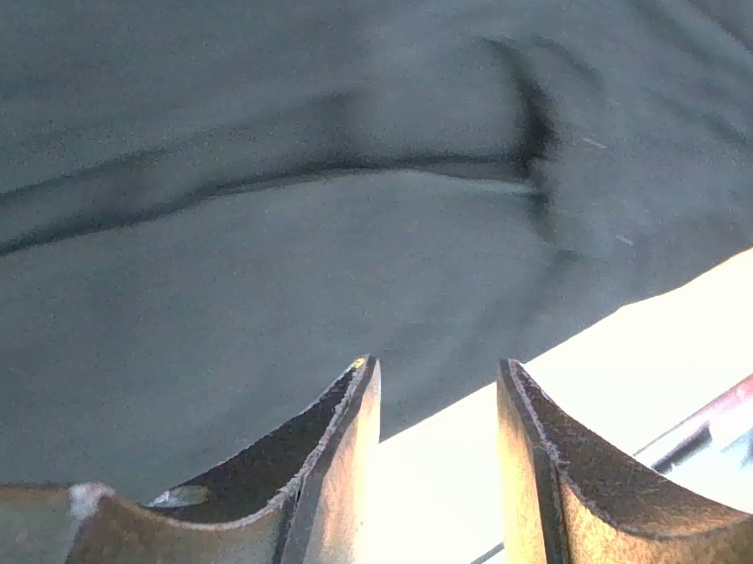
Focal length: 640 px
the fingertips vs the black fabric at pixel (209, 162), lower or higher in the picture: lower
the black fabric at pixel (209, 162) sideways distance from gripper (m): 0.069 to the left
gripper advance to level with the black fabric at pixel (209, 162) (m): 0.071
